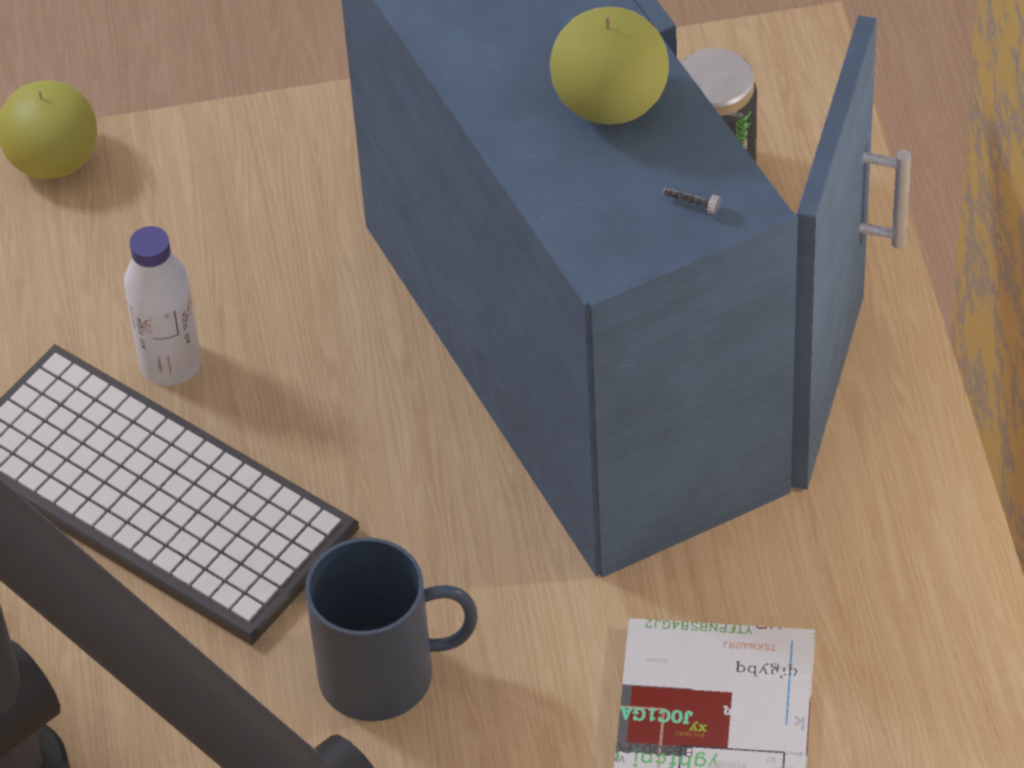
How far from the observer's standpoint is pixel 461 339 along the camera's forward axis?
3022 mm

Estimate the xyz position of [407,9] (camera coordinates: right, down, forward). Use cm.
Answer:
(-7.6, -27.2, 286.0)

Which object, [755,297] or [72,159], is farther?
[72,159]

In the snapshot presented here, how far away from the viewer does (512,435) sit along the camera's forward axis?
299.6 cm

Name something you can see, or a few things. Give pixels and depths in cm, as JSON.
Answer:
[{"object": "bolt", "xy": [696, 200], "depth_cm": 272.4}, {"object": "bottle", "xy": [161, 310], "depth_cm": 299.2}]

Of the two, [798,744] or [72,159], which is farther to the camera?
[72,159]

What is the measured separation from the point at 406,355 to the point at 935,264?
98.1 centimetres

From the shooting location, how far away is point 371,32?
290.8 cm

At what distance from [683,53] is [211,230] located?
423 mm

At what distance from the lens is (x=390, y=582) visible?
286.4 cm

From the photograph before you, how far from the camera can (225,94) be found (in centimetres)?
408.9

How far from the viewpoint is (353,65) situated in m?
2.993

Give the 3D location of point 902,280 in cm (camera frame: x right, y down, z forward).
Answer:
(30.8, -8.2, 310.0)

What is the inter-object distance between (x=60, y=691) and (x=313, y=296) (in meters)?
0.408

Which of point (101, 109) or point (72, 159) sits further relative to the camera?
point (101, 109)

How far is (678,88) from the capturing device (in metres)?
2.802

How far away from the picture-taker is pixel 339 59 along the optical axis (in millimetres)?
4113

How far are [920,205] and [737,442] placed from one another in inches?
43.97
